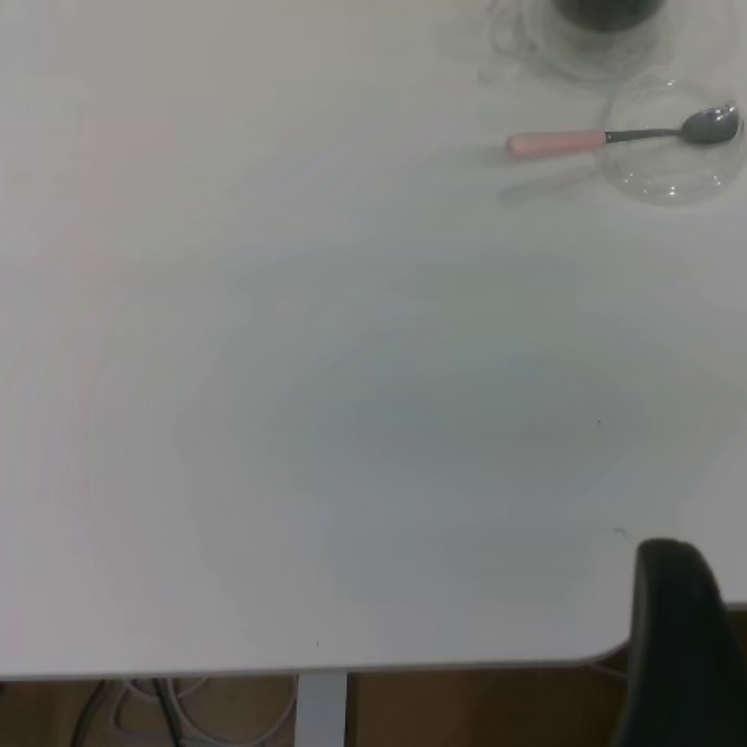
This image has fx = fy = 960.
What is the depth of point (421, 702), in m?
1.23
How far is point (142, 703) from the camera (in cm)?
124.9
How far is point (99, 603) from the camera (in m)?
0.47
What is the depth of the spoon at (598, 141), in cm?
55.9
